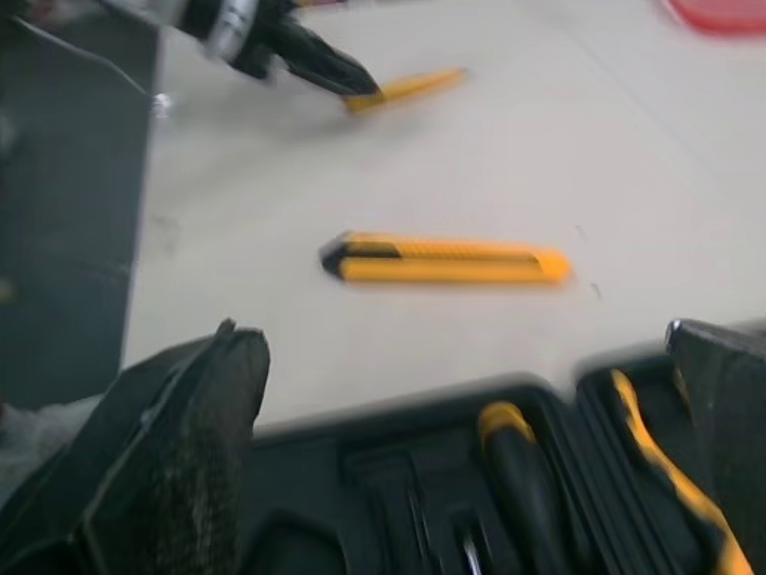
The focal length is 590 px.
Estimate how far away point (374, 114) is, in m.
0.456
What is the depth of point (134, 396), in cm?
6.6
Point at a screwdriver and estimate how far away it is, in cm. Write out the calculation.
Location: (522, 473)
Opposite edges: (514, 529), (560, 512)
Apparent size = sqrt((560 - 514)^2 + (529 - 512)^2) = 49 px
Real size ≈ 1.8 cm
Distance from the camera = focal length * real size / apparent size = 590 * 1.8 / 49 = 21.7 cm
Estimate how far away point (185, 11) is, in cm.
37.9
